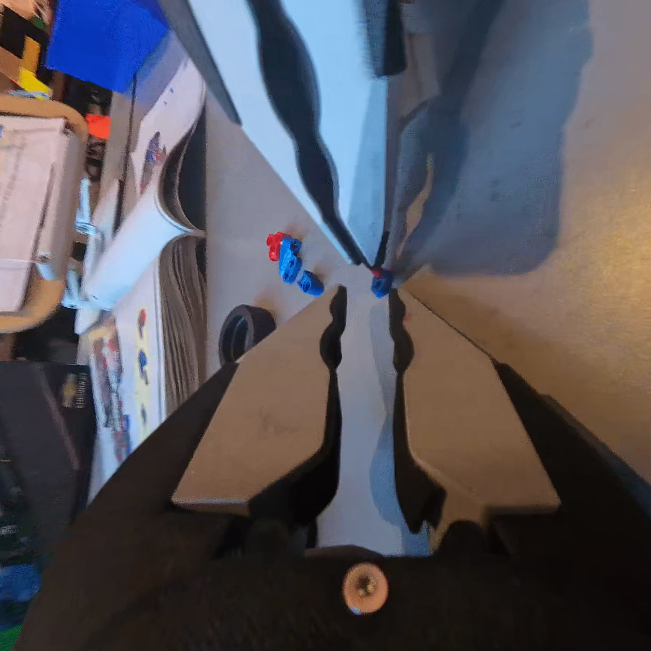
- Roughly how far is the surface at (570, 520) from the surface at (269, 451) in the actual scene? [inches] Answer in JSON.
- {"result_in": 2.1}
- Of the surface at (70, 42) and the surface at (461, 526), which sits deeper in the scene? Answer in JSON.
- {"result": "surface at (70, 42)"}
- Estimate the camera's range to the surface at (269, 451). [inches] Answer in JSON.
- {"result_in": 2.9}
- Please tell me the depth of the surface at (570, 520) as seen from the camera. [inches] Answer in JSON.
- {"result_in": 2.2}
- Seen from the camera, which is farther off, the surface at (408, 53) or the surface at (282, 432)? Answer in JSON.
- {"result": "surface at (408, 53)"}
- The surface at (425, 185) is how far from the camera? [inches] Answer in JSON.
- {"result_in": 5.9}
